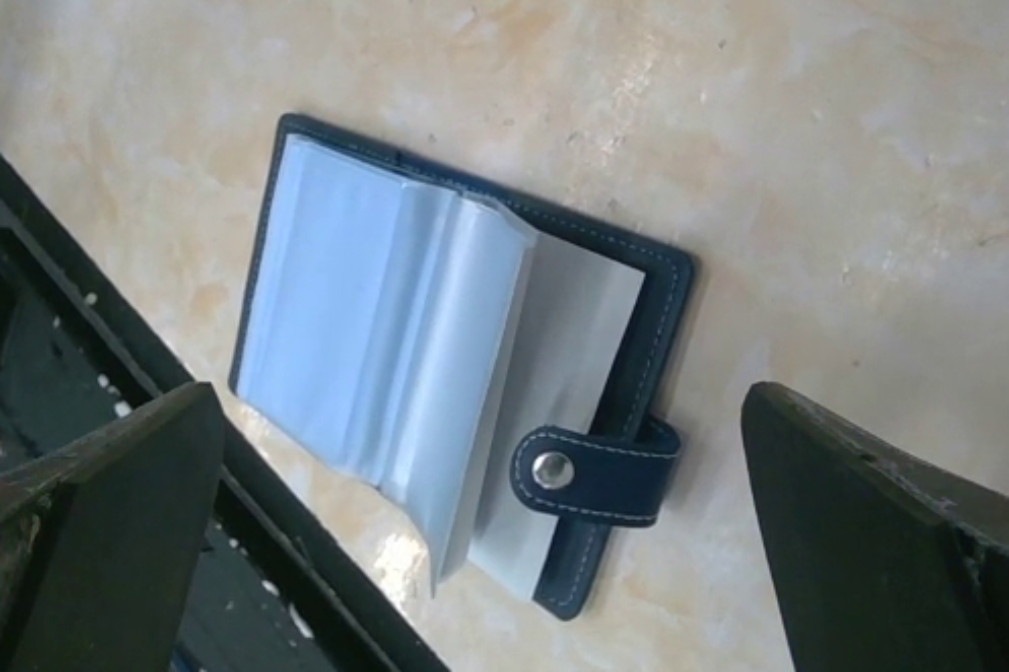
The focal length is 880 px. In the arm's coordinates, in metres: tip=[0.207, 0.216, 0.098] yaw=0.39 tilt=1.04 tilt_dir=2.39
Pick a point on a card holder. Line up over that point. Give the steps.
Card holder: pixel (589, 478)
Spot straight below the gripper: (685, 372)
Error right in the image ~ -0.013 m
Error up in the image ~ -0.025 m
Image right, in the arm's axes = (cos(yaw), sin(yaw)) = (cos(0.39), sin(0.39)) = (0.925, 0.380)
Image up, in the arm's axes = (-sin(yaw), cos(yaw)) = (-0.380, 0.925)
Move = error right * image right + error up * image up = -0.013 * (0.925, 0.380) + (-0.025) * (-0.380, 0.925) = (-0.003, -0.028) m
New position = tip + move = (0.207, 0.216) + (-0.003, -0.028) = (0.204, 0.188) m
Distance to move = sqrt((-0.003)**2 + (-0.028)**2) = 0.028 m
Lined up to begin with (within 0.02 m)? 0.028 >= 0.02, so no
